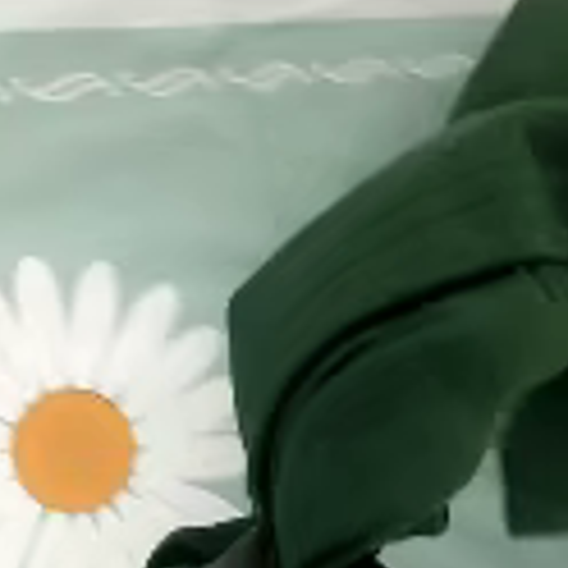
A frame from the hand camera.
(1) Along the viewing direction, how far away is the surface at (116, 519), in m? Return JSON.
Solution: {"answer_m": 0.334}
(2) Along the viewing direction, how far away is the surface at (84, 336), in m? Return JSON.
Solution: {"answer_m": 0.342}
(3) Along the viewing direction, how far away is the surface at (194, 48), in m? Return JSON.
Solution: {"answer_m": 0.374}
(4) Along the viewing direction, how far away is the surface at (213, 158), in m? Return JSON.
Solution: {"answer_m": 0.368}
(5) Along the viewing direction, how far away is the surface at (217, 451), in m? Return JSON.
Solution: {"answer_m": 0.349}
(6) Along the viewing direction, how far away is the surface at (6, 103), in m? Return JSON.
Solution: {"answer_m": 0.348}
